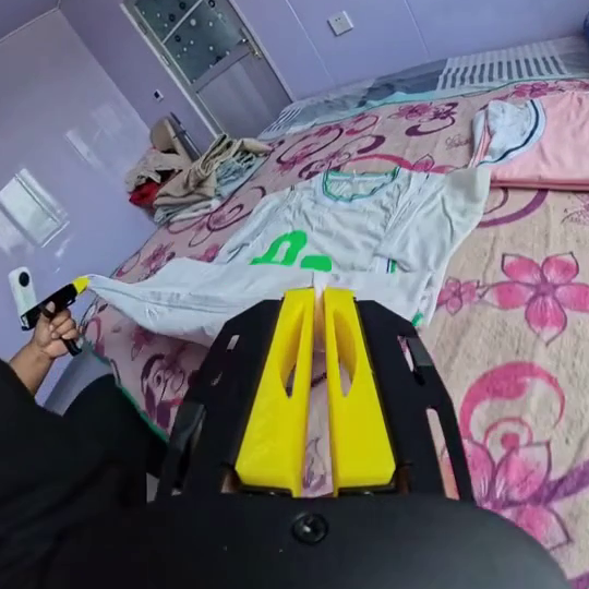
Input: From the camera, how far is point [200, 190]? Answer in a sentence.
Output: The camera is 37.3 inches from point [200, 190].
Input: Distance of point [131, 131] from camera < 200 inches?
Output: Yes
Input: Farther one, point [134, 265] or point [57, 223]? Answer in a sentence.
Output: Point [57, 223] is the farther one.
Input: Tell me the distance from the viewpoint to point [191, 215]. Answer in a sentence.
Output: The depth is 41.1 inches.
